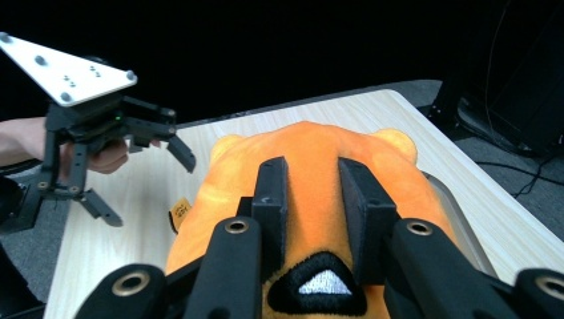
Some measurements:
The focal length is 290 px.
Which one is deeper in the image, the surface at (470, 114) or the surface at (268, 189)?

surface at (470, 114)

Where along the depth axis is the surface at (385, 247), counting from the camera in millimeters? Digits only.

72

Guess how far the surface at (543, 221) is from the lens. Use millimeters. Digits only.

1186

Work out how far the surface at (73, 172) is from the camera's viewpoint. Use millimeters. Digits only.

248

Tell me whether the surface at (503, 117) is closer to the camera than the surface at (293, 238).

Nope.

